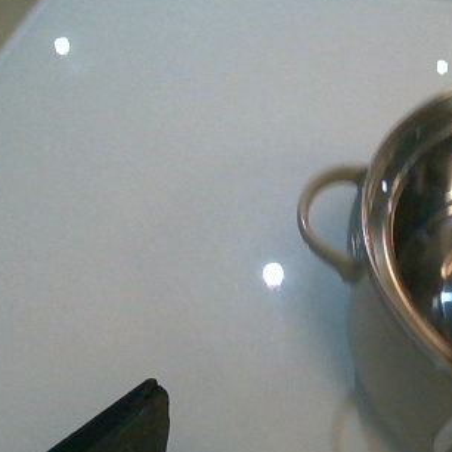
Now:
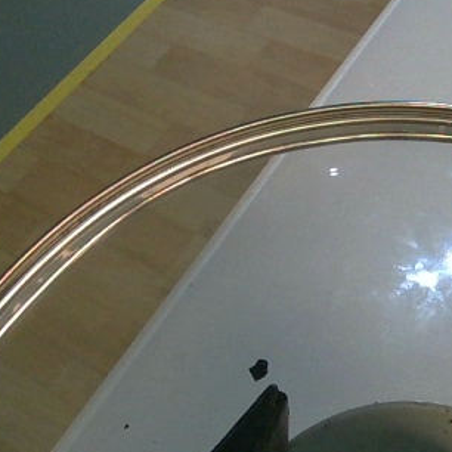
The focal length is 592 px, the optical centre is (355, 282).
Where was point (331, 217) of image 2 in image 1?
[0, 144]
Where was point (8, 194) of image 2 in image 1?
out of view
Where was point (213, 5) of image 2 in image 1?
out of view
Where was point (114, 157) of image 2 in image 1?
out of view
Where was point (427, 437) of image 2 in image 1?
on the gripper
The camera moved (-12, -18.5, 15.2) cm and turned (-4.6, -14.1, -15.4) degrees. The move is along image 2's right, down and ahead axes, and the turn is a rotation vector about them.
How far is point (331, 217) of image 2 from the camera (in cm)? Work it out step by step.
Match in image 1: (0, 144)
Lens distortion: too large to triangulate
Estimated depth ≈ 41.9 cm
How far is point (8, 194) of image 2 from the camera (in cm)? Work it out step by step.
Match in image 1: out of view, so can't triangulate
Estimated depth ≈ 132.4 cm
